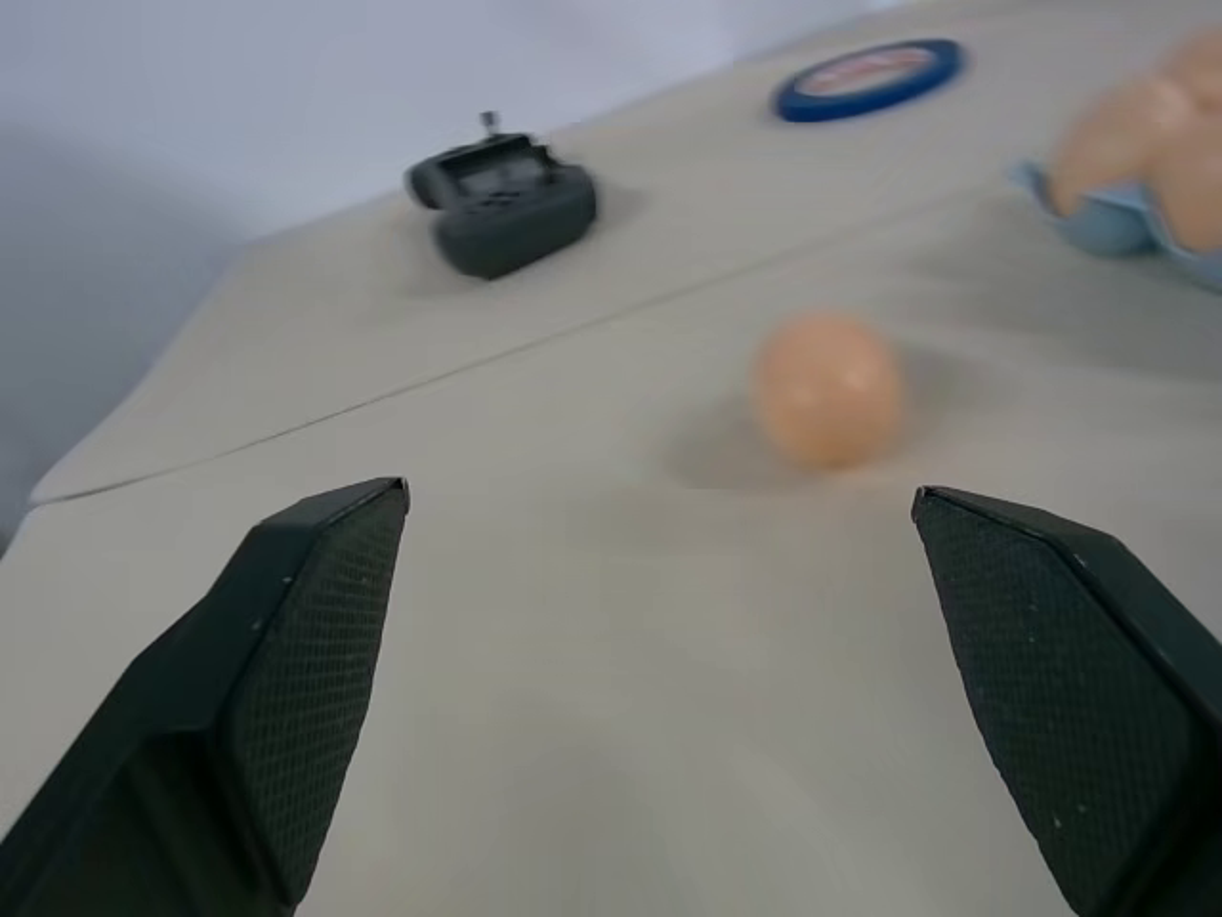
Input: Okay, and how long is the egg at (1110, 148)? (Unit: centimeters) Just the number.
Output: 5.4
